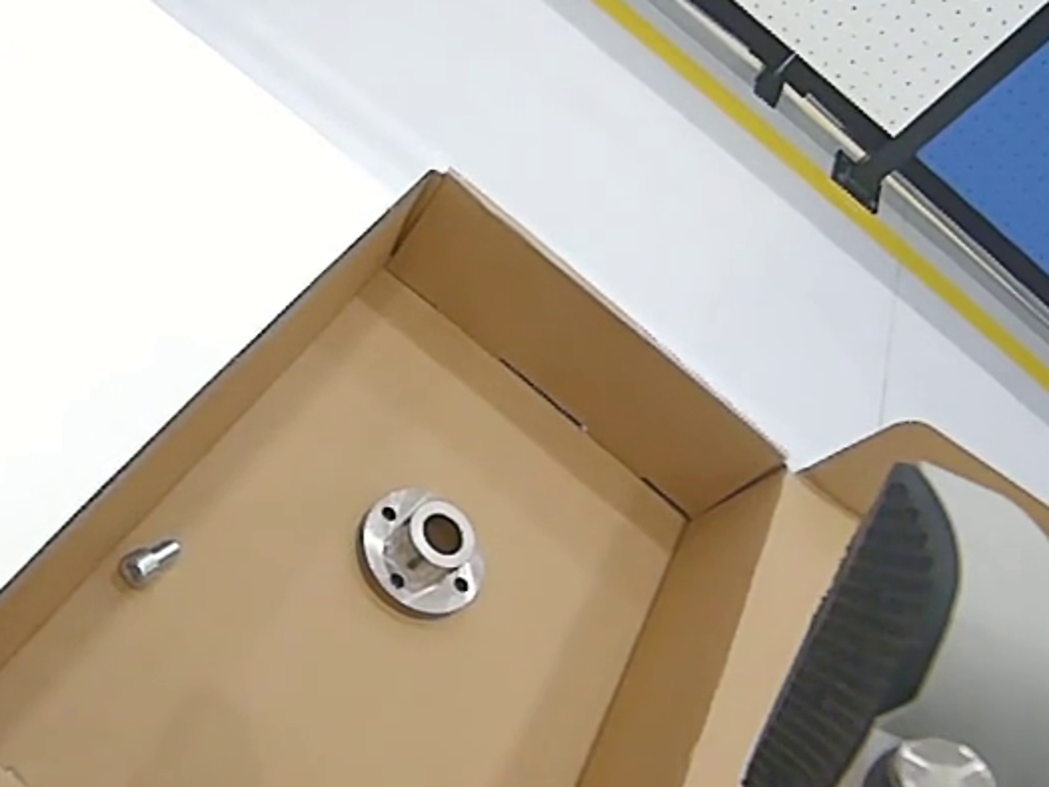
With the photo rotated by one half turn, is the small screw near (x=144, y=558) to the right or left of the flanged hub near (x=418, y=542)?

Right

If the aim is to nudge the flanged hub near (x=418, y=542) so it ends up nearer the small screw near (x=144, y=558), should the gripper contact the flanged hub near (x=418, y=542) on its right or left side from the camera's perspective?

Right

